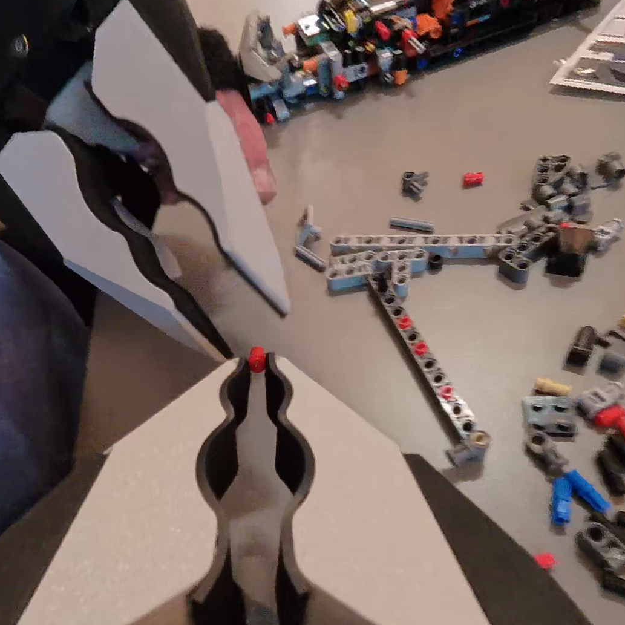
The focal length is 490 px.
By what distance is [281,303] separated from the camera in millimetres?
159

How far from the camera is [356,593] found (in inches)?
2.48

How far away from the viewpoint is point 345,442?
95mm

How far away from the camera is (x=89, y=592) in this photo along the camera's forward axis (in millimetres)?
58

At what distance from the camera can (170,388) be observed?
0.225 m

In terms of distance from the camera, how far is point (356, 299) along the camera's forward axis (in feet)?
0.817

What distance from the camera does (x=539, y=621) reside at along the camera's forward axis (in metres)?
0.062

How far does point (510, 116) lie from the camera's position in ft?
1.083

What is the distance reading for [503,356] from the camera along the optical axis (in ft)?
0.703
